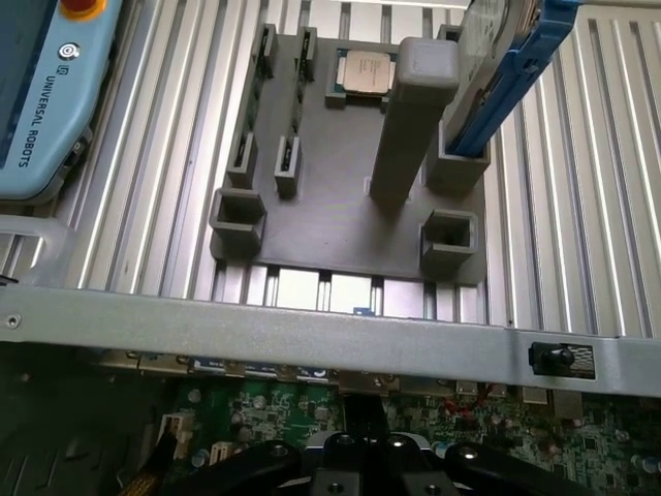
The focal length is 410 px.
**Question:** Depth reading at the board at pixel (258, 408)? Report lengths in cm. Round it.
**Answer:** Approximately 26 centimetres

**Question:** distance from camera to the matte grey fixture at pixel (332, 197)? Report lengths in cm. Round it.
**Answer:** Approximately 32 centimetres

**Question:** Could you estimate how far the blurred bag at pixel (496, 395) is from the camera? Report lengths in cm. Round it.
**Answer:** Can't see any blurred bag

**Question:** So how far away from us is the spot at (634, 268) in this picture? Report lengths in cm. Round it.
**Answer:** Approximately 31 centimetres

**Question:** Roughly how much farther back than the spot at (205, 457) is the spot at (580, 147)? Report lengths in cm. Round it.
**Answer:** Approximately 11 centimetres

